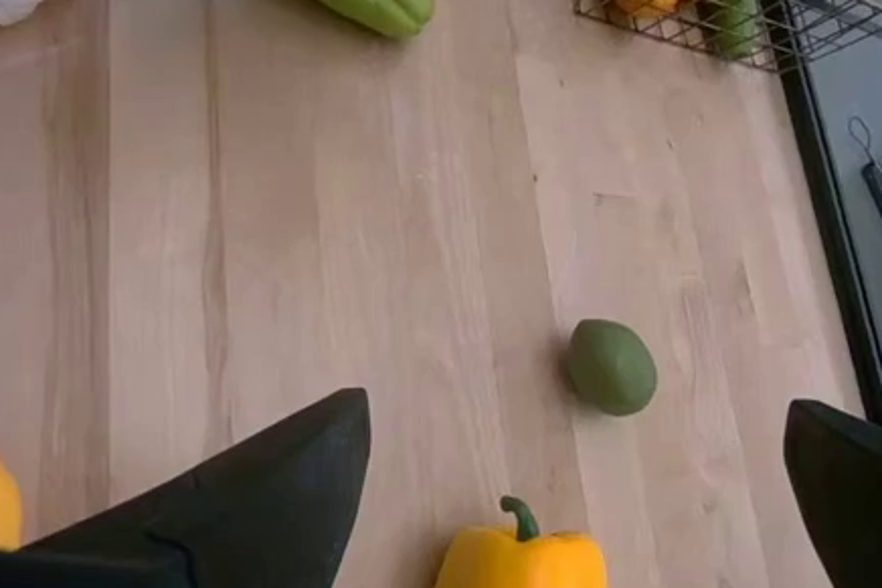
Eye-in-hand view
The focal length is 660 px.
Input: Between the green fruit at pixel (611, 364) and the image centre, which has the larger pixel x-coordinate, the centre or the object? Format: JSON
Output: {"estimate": "the object"}
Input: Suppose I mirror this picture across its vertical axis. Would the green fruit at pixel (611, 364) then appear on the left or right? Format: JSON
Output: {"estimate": "left"}
